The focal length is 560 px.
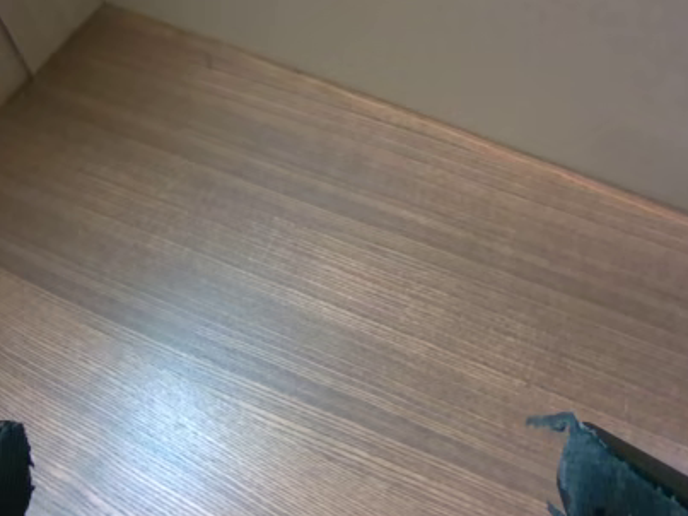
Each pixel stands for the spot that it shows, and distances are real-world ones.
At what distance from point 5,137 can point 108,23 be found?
0.159m

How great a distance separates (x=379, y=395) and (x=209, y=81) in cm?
32.0

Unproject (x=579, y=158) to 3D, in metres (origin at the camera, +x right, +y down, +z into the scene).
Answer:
(0.184, -0.078, 0.449)

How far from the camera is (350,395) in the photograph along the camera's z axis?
37.3 cm

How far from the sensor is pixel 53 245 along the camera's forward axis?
420mm

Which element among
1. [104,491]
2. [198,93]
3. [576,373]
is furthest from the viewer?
[198,93]

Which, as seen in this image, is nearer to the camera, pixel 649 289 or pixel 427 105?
pixel 649 289

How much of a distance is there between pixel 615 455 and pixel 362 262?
337 mm

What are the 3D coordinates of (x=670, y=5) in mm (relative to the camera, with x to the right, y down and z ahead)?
(185, -144, 328)

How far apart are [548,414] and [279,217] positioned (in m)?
0.236

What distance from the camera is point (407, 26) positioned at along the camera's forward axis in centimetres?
41.5

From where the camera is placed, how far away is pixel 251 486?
0.345 meters

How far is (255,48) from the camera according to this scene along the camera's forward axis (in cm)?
50.7

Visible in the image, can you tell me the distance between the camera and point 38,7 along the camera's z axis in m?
0.477

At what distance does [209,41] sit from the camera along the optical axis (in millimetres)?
523

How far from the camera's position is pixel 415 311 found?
40.1 centimetres

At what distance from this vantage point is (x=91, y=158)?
459 mm

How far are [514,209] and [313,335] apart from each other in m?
0.187

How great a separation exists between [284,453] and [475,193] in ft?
0.803

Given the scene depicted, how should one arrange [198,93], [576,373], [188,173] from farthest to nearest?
[198,93] > [188,173] > [576,373]

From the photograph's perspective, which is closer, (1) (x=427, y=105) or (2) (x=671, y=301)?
(2) (x=671, y=301)

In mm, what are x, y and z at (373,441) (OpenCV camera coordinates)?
(18, 118, 360)

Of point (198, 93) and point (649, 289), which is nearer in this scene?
point (649, 289)
